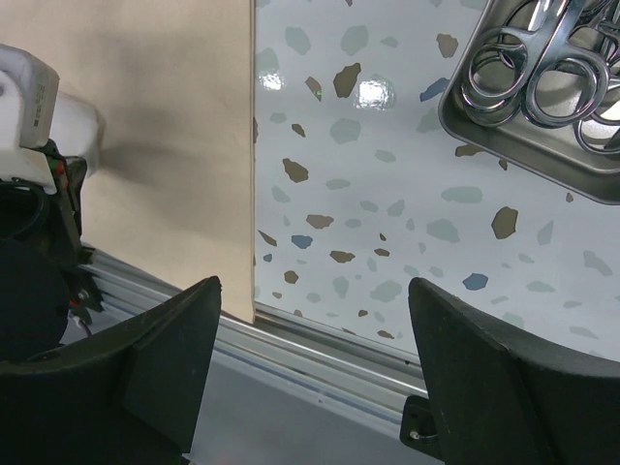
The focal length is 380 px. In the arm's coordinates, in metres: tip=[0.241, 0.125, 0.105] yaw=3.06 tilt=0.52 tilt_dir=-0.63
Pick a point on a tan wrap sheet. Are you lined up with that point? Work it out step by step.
Tan wrap sheet: at (162, 68)
Spot straight below the gripper: (390, 181)
Offset right in the image ~ -0.158 m
Offset up in the image ~ 0.049 m
Image right, in the arm's axes = (cos(yaw), sin(yaw)) = (cos(3.06), sin(3.06)) = (-0.997, 0.082)
Image up, in the arm's axes = (-sin(yaw), cos(yaw)) = (-0.082, -0.997)
Move = offset right * image right + offset up * image up = -0.158 * (-0.997, 0.082) + 0.049 * (-0.082, -0.997) = (0.154, -0.062) m
Target = tip + move = (0.241, 0.125) + (0.154, -0.062) = (0.395, 0.063) m
Length of the move = sqrt(0.154**2 + (-0.062)**2) = 0.166 m
Lined up (within 0.02 m)? 0.166 >= 0.02, so no
